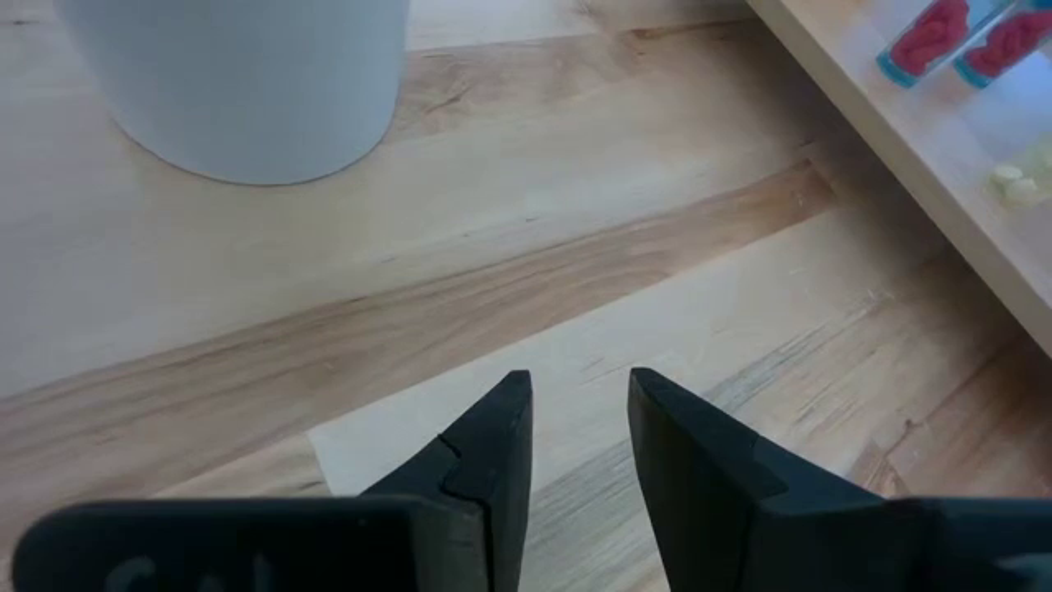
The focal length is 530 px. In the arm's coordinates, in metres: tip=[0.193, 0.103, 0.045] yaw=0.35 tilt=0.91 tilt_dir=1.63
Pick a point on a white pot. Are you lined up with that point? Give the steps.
White pot: pixel (250, 83)
Going straight down, the gripper lands at: (501, 451)
Error right in the picture ≈ -0.081 m
Error up in the picture ≈ 0.073 m
Picture right, in the arm's axes = (cos(yaw), sin(yaw)) = (cos(0.35), sin(0.35)) = (0.939, 0.343)
Picture up, in the arm's axes = (-sin(yaw), cos(yaw)) = (-0.343, 0.939)
Move = error right × picture right + error up × picture up = -0.081 × (0.939, 0.343) + 0.073 × (-0.343, 0.939) = (-0.101, 0.041) m
New position = tip + move = (0.193, 0.103) + (-0.101, 0.041) = (0.092, 0.144) m
Length of the move = √((-0.101)² + 0.041²) = 0.109 m
Lined up (within 0.02 m)? 0.109 ≥ 0.02, so no
